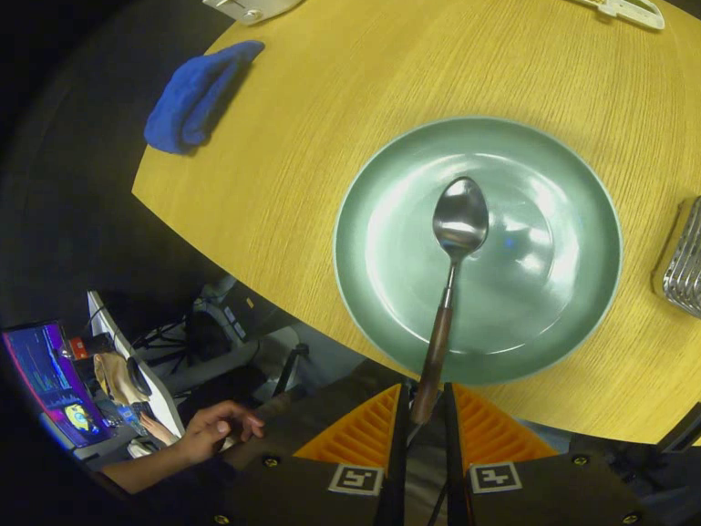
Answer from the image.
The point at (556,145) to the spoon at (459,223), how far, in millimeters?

Close to 94 millimeters.

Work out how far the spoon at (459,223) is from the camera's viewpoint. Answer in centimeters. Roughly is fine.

About 20 centimeters.

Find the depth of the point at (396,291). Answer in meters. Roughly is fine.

It's about 0.23 meters away.

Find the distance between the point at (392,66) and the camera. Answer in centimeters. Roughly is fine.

Close to 23 centimeters.

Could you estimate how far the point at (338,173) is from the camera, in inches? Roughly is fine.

10 inches or so.

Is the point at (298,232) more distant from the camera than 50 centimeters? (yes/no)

no

